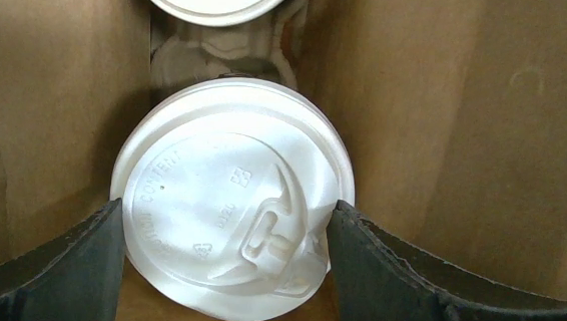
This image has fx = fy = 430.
is the camera less than 30 centimeters away from the round white plastic sip lid at (235, 194)
Return a boolean.
true
Not the pixel distance, the real one: how far is the round white plastic sip lid at (235, 194) from the spot at pixel (390, 249)? Answer in centimetres.
around 5.9 centimeters
In this picture, how far from the camera is the spot at pixel (269, 137)? Answer in centimetres.
around 13.8 centimeters
farther from camera: the spot at pixel (276, 142) than the spot at pixel (248, 40)? Return a boolean.
false
Please tell me the depth of the spot at pixel (425, 314) as seen from the camera. Answer in centimetres.
around 7.5 centimeters
I'd like the distance from the camera to the spot at pixel (230, 109). Answer in centimetres.
around 13.4 centimeters
Length of the straight line joining the spot at pixel (230, 109) and the spot at pixel (425, 314)? Answer in centimetres.
around 8.3 centimeters
